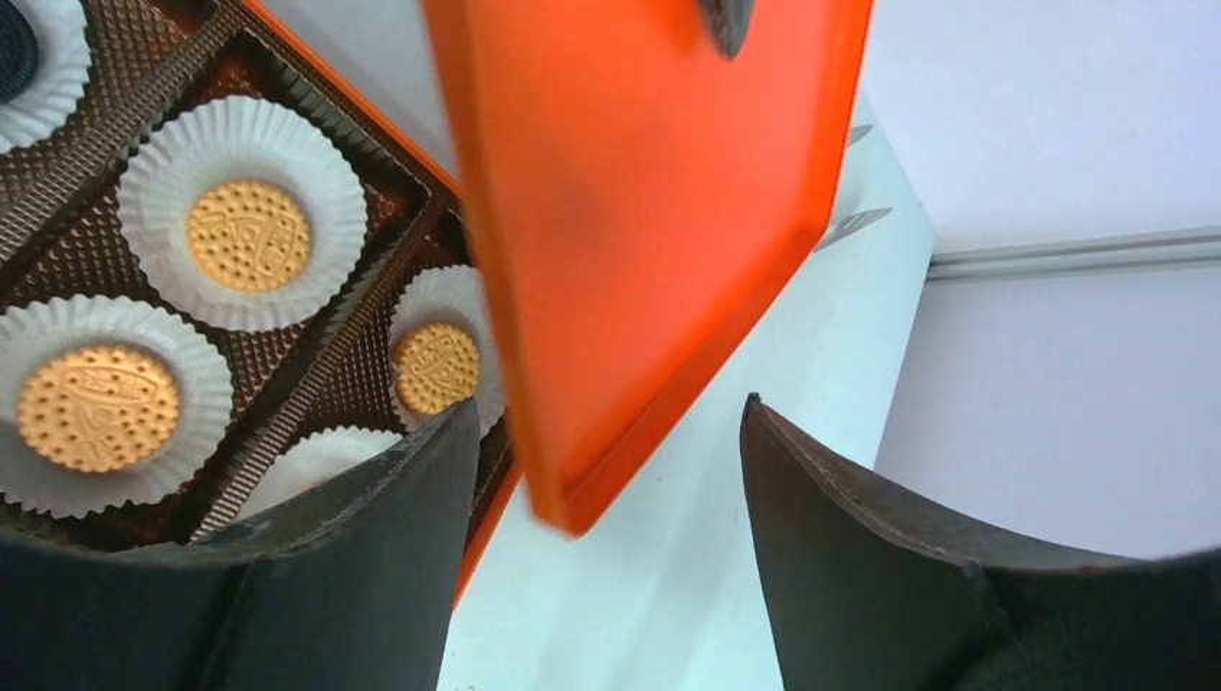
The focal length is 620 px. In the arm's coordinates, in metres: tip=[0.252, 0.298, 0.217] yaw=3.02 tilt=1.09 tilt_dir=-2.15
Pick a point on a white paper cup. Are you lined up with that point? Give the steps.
White paper cup: at (36, 114)
Going straight down, the gripper lands at: (354, 391)
Error right in the picture: about -0.112 m
Error up in the picture: about 0.100 m
Picture right, in the arm's axes = (cos(yaw), sin(yaw)) = (cos(3.02), sin(3.02)) = (-0.993, 0.121)
Picture up, in the arm's axes = (-sin(yaw), cos(yaw)) = (-0.121, -0.993)
Move = error right * picture right + error up * picture up = -0.112 * (-0.993, 0.121) + 0.100 * (-0.121, -0.993) = (0.099, -0.113) m
Goal = tip + move = (0.252, 0.298) + (0.099, -0.113) = (0.351, 0.185) m
Length of the move = sqrt(0.099^2 + (-0.113)^2) = 0.150 m
Lined up (within 0.02 m)? 0.150 >= 0.02, so no
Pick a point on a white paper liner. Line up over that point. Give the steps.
White paper liner: at (52, 327)
Going straight down, the gripper lands at: (354, 391)
Error right in the picture: about -0.107 m
Error up in the picture: about 0.025 m
Picture right, in the arm's axes = (cos(yaw), sin(yaw)) = (cos(3.02), sin(3.02)) = (-0.993, 0.121)
Picture up, in the arm's axes = (-sin(yaw), cos(yaw)) = (-0.121, -0.993)
Move = error right * picture right + error up * picture up = -0.107 * (-0.993, 0.121) + 0.025 * (-0.121, -0.993) = (0.103, -0.038) m
Goal = tip + move = (0.252, 0.298) + (0.103, -0.038) = (0.355, 0.260) m
Length of the move = sqrt(0.103^2 + (-0.038)^2) = 0.110 m
Lined up before the move (within 0.02 m)? 0.110 >= 0.02, so no
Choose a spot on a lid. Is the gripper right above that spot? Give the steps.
Lid: at (650, 151)
Going straight down, the gripper lands at: (354, 391)
Error right in the picture: about 0.061 m
Error up in the picture: about 0.091 m
Picture right, in the arm's axes = (cos(yaw), sin(yaw)) = (cos(3.02), sin(3.02)) = (-0.993, 0.121)
Picture up, in the arm's axes = (-sin(yaw), cos(yaw)) = (-0.121, -0.993)
Move = error right * picture right + error up * picture up = 0.061 * (-0.993, 0.121) + 0.091 * (-0.121, -0.993) = (-0.072, -0.083) m
Goal = tip + move = (0.252, 0.298) + (-0.072, -0.083) = (0.180, 0.215) m
Length of the move = sqrt((-0.072)^2 + (-0.083)^2) = 0.110 m
Lined up (within 0.02 m)? 0.110 >= 0.02, so no
